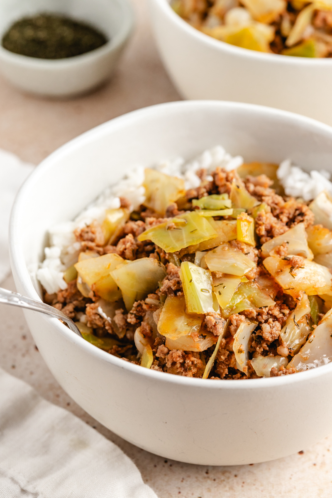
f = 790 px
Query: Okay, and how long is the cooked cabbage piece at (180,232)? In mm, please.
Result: That's around 38 mm.
